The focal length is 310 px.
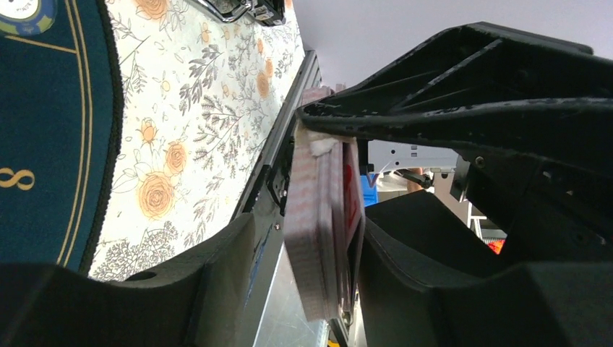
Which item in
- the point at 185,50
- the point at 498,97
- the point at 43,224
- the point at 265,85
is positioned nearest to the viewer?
the point at 498,97

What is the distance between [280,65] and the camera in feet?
1.75

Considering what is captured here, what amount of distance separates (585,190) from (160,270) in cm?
14.7

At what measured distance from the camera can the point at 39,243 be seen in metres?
0.17

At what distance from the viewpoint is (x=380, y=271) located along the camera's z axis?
86 millimetres

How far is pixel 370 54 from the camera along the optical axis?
722mm

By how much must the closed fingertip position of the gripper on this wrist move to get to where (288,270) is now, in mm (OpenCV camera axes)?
(-32, 146, 402)

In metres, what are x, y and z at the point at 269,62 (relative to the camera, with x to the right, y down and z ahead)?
(-0.061, -0.181, 0.491)

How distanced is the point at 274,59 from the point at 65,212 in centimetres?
39.6

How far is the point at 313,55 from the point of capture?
0.72 metres

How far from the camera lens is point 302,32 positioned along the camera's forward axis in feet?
2.34

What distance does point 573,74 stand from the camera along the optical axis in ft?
0.31

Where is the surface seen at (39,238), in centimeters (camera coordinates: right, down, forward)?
(-15.2, 3.5, 17.4)

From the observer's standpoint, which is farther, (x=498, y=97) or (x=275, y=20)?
(x=275, y=20)

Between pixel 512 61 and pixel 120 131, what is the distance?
0.24 metres

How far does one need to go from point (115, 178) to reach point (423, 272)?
0.23 m

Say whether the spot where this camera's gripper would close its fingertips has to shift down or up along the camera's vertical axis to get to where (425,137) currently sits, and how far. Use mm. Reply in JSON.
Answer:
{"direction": "up", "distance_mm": 32}

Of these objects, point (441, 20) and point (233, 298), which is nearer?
point (233, 298)

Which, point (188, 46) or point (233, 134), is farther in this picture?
point (233, 134)

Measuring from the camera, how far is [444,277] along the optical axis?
7.0cm

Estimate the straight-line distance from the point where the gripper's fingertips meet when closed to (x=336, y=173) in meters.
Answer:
0.05

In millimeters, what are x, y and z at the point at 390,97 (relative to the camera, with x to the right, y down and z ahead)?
(33, -31, 122)

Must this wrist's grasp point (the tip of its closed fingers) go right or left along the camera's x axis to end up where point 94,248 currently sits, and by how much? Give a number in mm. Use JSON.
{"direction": "left", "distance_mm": 140}

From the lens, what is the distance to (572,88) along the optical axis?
9.5 centimetres

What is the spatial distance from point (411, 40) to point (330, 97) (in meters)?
0.65

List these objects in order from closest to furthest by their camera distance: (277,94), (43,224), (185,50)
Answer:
1. (43,224)
2. (185,50)
3. (277,94)

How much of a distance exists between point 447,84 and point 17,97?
0.700 ft
